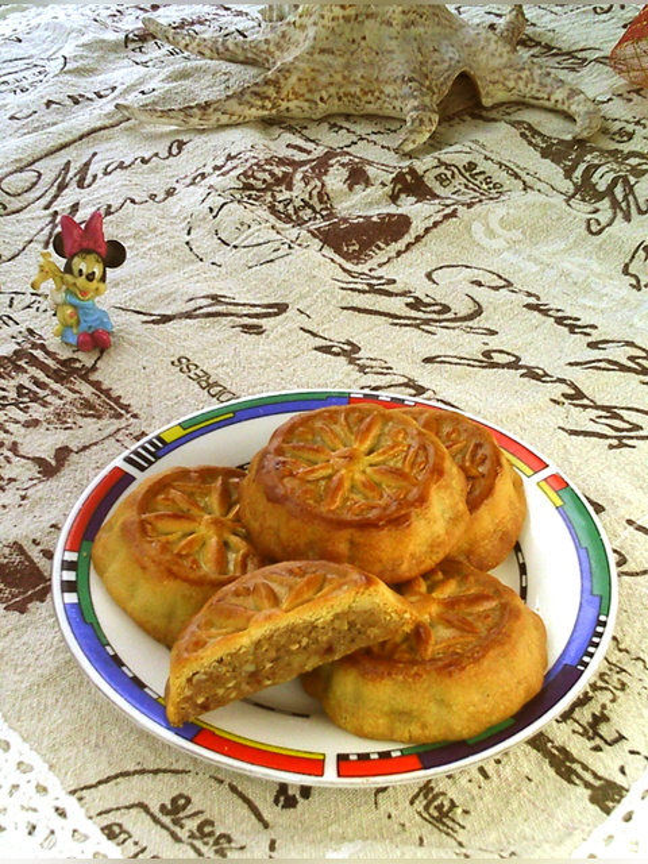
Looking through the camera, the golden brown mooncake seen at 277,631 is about 44.0 cm away.
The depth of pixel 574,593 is 49.5 cm.
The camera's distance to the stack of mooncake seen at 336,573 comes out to 44.8 cm.
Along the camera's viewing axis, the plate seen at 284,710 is 46.5 cm out.
